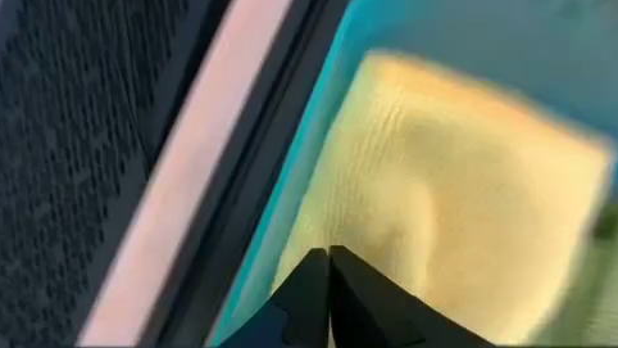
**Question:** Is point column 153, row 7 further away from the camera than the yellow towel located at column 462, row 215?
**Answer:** yep

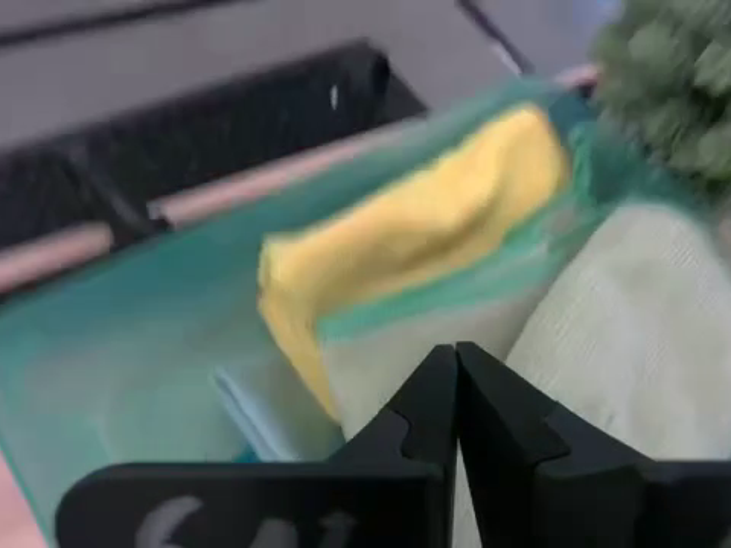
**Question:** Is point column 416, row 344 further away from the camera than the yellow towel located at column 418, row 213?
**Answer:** nope

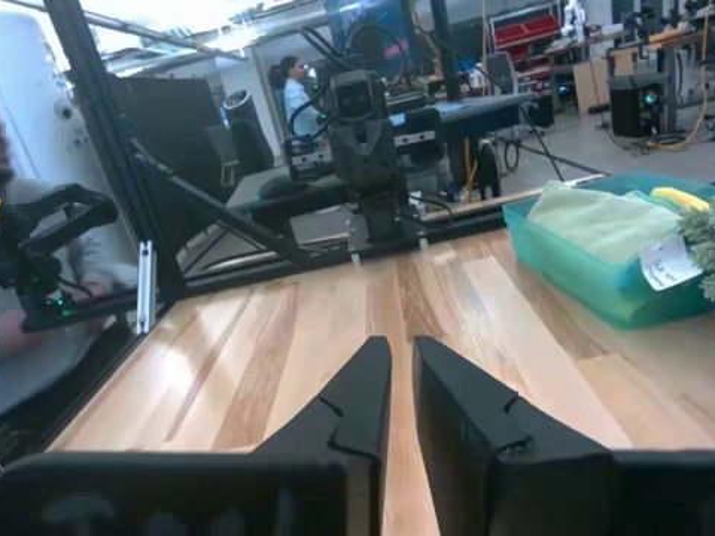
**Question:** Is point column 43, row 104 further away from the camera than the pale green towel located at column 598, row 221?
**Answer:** yep

